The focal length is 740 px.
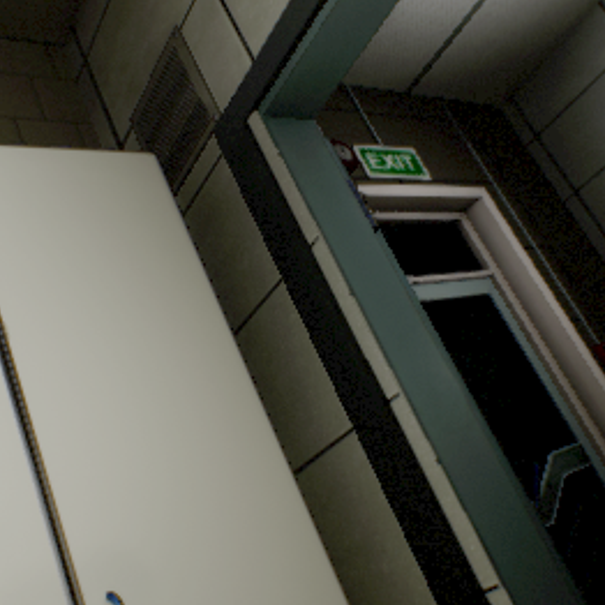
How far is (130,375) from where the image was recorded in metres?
1.75

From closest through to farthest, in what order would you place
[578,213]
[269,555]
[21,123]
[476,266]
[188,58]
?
[269,555], [188,58], [21,123], [476,266], [578,213]

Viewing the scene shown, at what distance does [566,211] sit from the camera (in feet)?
16.1

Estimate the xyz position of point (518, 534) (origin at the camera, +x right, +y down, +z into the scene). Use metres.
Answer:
(0.51, 0.55, 1.78)

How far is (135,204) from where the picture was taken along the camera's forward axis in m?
2.06

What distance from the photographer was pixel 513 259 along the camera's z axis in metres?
4.23

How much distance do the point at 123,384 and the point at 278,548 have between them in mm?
520

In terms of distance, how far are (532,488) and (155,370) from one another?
7.53ft

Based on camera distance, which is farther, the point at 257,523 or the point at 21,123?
the point at 21,123

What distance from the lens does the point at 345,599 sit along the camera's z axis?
1.71m

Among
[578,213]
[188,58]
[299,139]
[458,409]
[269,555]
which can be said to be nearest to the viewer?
[269,555]

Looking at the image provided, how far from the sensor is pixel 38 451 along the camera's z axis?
1528 mm

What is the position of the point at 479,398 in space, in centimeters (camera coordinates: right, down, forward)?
(86, 47, 362)

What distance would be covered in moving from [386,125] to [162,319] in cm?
279

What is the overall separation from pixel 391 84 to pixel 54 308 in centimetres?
324

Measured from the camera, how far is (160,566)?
153cm

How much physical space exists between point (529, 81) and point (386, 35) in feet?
4.87

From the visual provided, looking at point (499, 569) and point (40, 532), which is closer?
point (40, 532)

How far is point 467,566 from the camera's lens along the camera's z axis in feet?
5.63

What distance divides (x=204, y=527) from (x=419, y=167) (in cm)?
300

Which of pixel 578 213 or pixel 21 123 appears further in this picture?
pixel 578 213

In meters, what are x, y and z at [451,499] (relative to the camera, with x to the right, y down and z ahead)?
(0.35, 0.47, 1.75)

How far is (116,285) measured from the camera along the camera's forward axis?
1.87 metres
